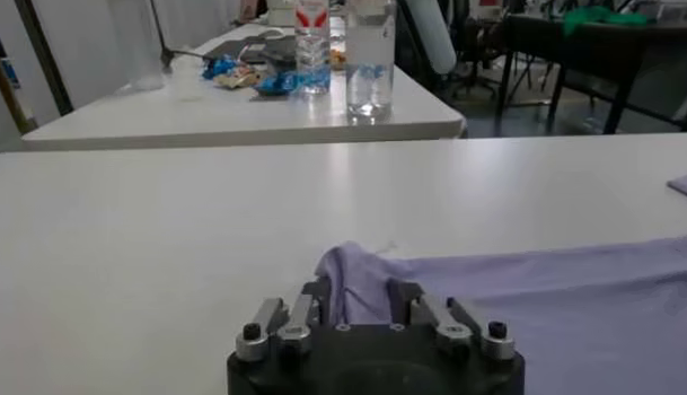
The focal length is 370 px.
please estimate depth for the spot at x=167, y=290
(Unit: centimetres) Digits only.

24.1

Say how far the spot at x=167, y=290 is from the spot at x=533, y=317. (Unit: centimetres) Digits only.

24.3

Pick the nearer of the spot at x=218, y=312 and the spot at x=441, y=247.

spot at x=218, y=312

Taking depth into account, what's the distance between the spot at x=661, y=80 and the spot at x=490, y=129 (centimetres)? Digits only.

106.9

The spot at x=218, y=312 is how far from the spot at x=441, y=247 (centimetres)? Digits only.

16.1

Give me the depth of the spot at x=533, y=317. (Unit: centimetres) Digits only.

24.5

